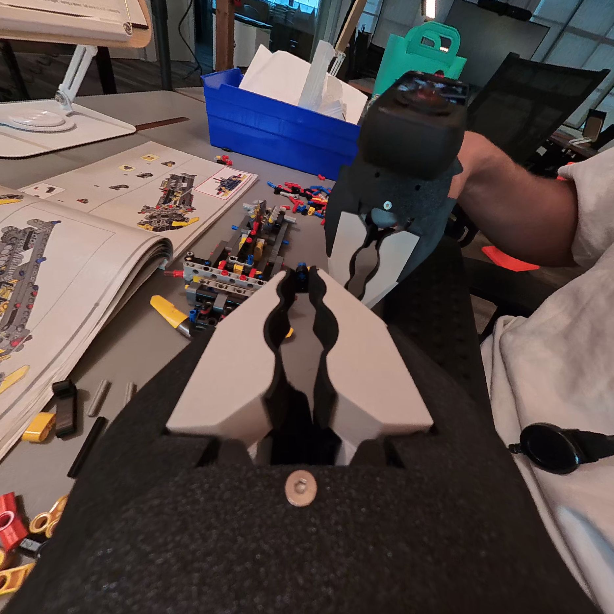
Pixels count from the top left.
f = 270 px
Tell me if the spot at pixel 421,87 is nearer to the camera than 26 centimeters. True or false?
True
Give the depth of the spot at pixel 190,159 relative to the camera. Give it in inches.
It's roughly 17.1 inches from the lens.
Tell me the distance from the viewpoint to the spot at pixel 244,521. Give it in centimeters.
Maybe 4.6 centimeters.
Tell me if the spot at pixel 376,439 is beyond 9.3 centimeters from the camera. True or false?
False
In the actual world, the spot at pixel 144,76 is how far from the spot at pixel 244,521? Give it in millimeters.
approx 4758 millimeters
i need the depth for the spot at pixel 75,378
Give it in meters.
Roughly 0.177 meters.
